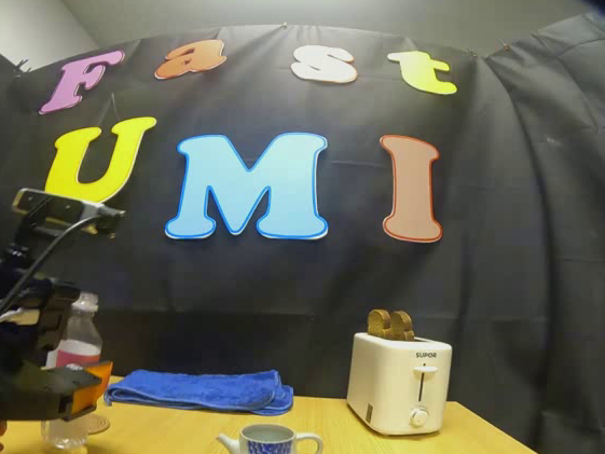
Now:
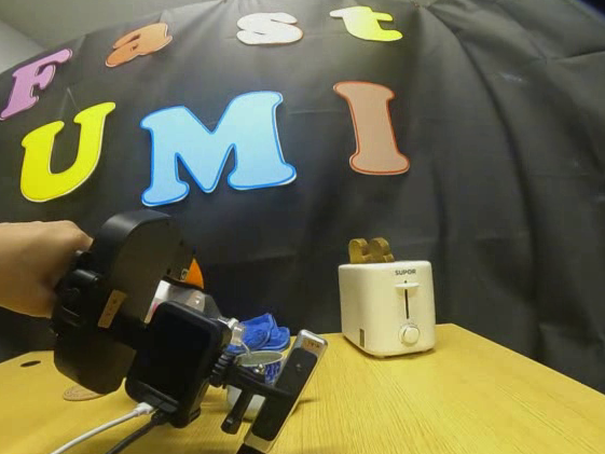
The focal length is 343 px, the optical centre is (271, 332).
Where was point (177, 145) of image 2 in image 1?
[211, 177]
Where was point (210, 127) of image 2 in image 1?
[248, 164]
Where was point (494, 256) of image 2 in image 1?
[509, 337]
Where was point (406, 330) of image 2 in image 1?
[415, 412]
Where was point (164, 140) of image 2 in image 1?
[199, 169]
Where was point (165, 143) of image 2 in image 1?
[199, 173]
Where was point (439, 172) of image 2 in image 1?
[470, 243]
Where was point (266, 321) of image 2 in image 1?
[272, 378]
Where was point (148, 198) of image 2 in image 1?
[171, 229]
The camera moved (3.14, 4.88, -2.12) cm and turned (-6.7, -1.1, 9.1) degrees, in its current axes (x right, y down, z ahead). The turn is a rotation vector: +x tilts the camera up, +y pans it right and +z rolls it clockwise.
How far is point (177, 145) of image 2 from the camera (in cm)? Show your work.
Same point in image 1: (211, 177)
Lens distortion: too large to triangulate
Estimated depth ≈ 66.6 cm
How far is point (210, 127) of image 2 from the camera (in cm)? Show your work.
Same point in image 1: (248, 164)
Lens distortion: too large to triangulate
Estimated depth ≈ 65.8 cm
